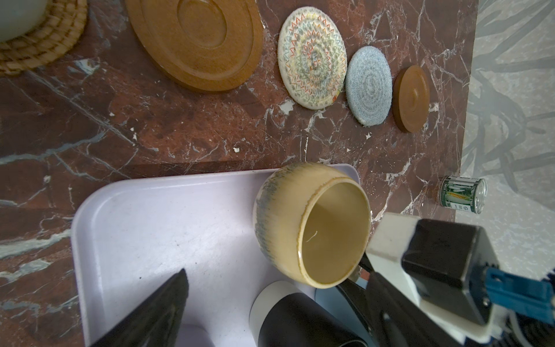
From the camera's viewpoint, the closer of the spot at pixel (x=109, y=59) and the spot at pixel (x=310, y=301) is the spot at pixel (x=109, y=59).
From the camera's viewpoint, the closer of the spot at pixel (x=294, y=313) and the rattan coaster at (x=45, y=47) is the rattan coaster at (x=45, y=47).
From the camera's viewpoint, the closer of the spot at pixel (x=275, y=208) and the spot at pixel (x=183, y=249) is the spot at pixel (x=275, y=208).
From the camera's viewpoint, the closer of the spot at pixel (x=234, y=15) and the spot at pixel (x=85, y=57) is the spot at pixel (x=85, y=57).
